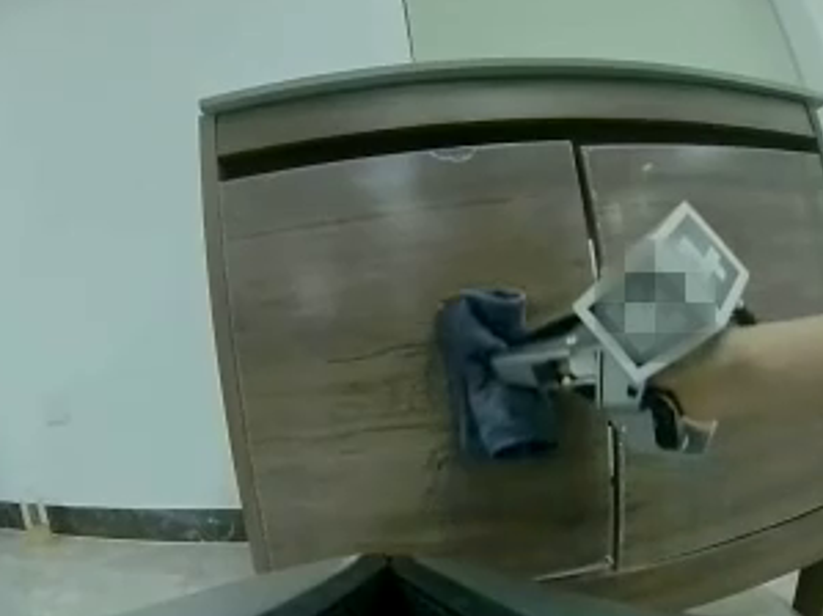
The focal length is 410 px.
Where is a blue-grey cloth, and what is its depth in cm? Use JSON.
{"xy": [496, 422], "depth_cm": 33.4}
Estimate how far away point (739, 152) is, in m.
0.355
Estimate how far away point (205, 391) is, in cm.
94.1
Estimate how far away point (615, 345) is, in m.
0.228
